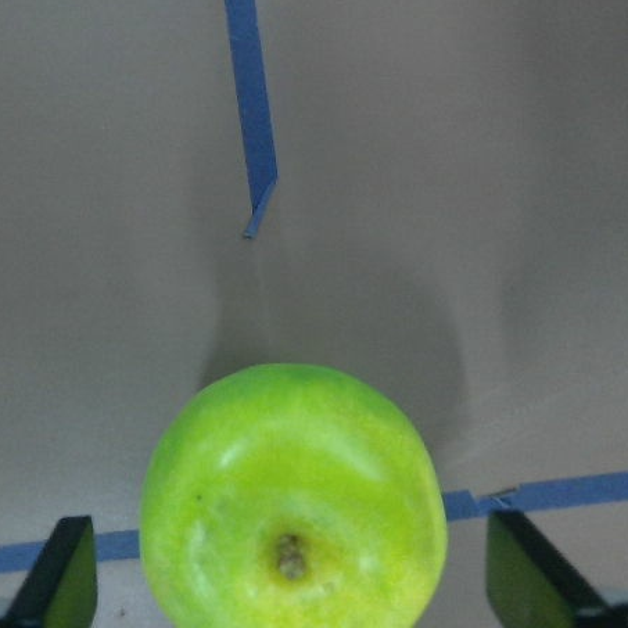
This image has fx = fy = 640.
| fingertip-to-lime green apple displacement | 0.1 cm right / 0.6 cm up / 0.4 cm back |
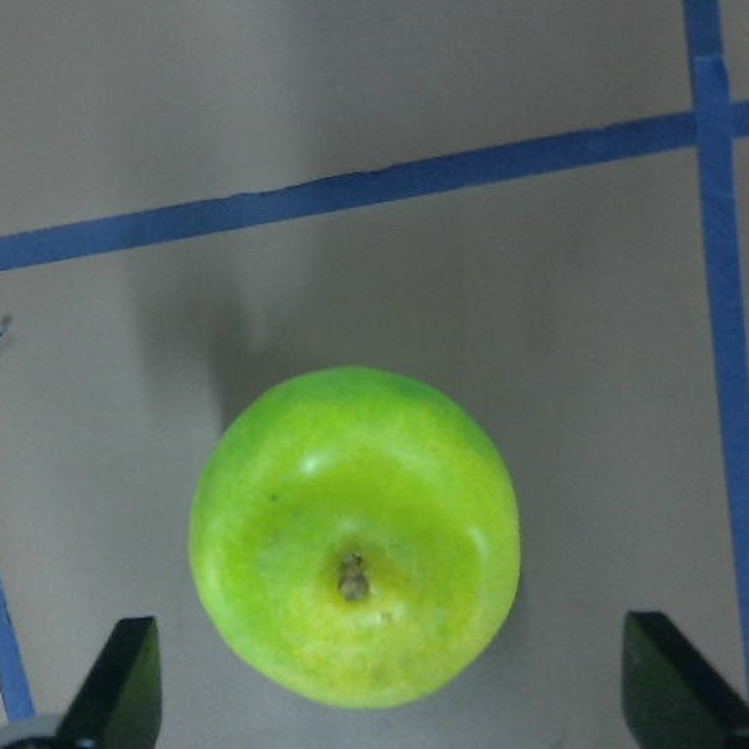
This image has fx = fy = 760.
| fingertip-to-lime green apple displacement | 0.7 cm left / 1.9 cm up / 0.8 cm forward |
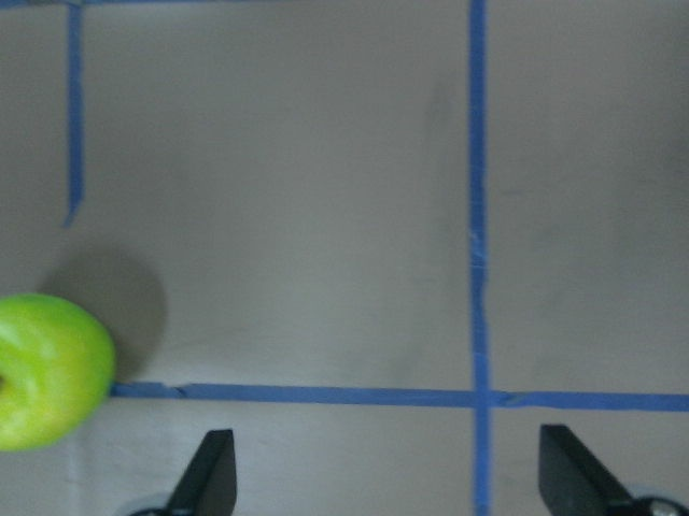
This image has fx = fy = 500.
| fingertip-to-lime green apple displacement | 15.8 cm left / 0.1 cm up / 9.2 cm forward |
